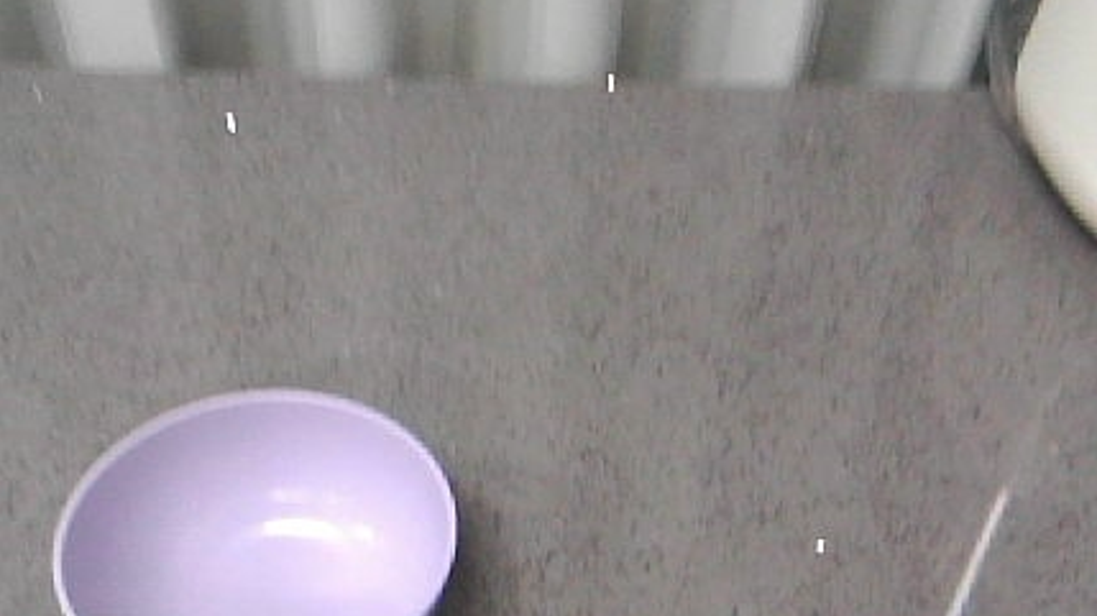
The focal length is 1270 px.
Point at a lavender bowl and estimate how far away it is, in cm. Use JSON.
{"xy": [251, 558], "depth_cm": 48.1}
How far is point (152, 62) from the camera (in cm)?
72.7
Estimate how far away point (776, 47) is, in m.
0.743
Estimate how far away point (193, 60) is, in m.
0.738
